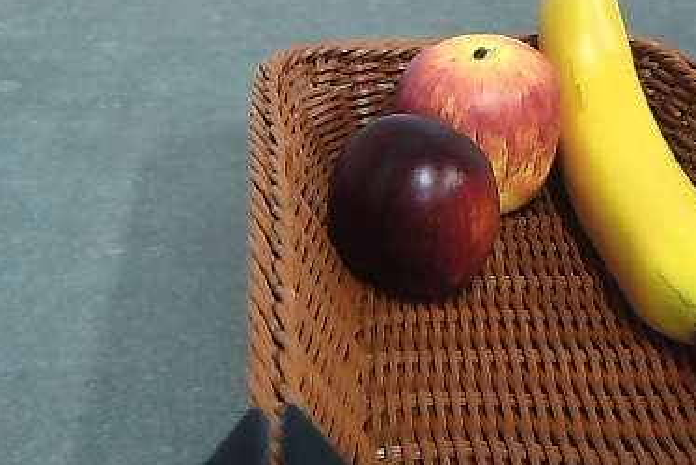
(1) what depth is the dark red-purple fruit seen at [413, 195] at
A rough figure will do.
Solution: 29 cm.
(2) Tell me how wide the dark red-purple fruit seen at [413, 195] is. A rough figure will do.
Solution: 6 cm.
